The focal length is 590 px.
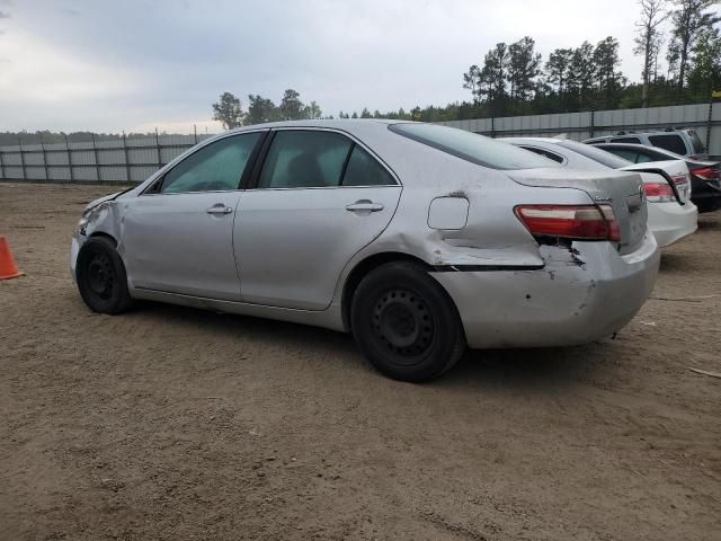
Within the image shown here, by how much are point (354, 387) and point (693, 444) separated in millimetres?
1760

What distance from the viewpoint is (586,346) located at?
412cm

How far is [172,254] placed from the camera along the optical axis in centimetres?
443

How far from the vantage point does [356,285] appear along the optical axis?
365 centimetres

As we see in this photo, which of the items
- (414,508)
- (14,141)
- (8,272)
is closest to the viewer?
(414,508)

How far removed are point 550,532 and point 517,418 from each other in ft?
3.09

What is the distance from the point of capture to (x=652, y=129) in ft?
55.8

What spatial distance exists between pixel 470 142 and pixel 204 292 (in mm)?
2167

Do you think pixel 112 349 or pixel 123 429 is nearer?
pixel 123 429

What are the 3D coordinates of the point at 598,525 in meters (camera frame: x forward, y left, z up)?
(2.19, -0.88, -0.95)

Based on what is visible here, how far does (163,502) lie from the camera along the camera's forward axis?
239cm

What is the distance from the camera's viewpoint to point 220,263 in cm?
416

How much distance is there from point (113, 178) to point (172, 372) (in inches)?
1245

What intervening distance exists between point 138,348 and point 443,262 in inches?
93.8

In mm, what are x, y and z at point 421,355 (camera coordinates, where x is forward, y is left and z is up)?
(3381, -352, -487)

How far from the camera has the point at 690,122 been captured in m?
16.3

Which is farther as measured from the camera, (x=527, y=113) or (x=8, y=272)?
(x=527, y=113)

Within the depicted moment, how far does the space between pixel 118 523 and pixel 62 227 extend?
1222cm

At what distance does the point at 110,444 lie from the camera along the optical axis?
9.37ft

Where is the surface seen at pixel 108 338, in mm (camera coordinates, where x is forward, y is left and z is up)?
(4461, 1904, -515)

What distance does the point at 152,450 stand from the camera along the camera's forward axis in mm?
2799

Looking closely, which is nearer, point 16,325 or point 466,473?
point 466,473

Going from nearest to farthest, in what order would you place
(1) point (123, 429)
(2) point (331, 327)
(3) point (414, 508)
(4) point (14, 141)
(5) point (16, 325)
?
(3) point (414, 508), (1) point (123, 429), (2) point (331, 327), (5) point (16, 325), (4) point (14, 141)
